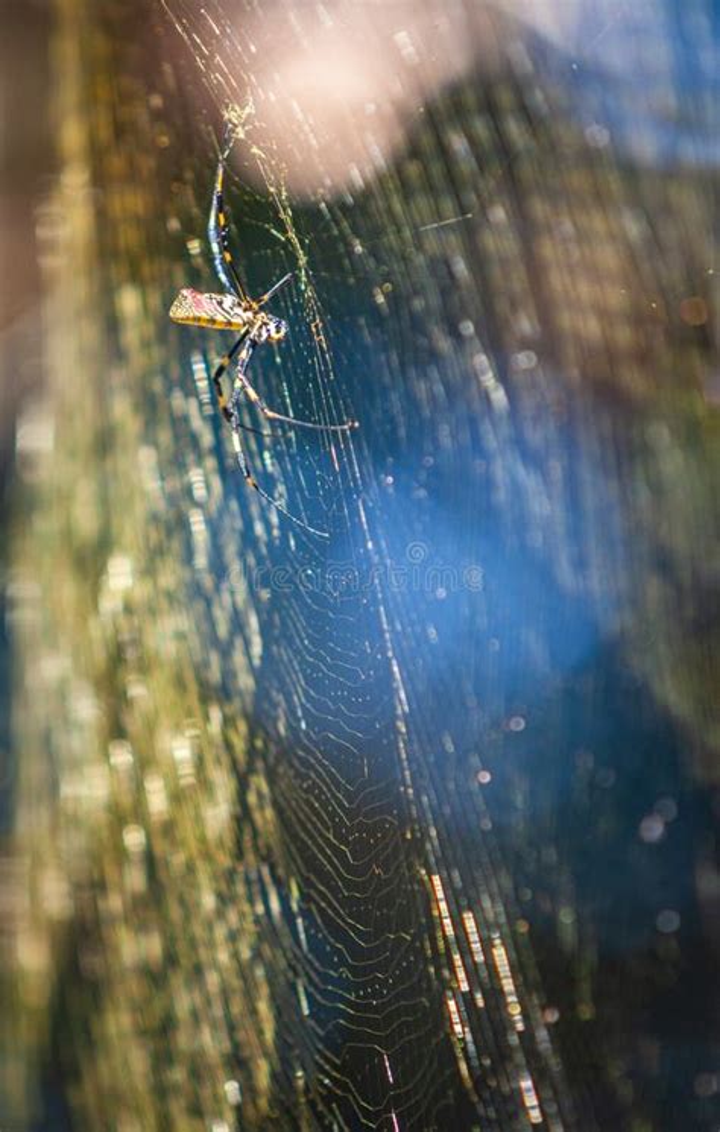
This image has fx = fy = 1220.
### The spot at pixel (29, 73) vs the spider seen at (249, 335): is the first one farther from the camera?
Yes.

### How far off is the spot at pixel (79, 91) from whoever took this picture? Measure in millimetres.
Close to 356 millimetres.

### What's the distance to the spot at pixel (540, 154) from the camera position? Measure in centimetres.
The camera is 34.6 centimetres from the spot at pixel (540, 154).

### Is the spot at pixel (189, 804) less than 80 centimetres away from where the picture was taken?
Yes.

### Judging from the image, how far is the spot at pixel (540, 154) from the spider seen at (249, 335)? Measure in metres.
That's roughly 0.124 metres.

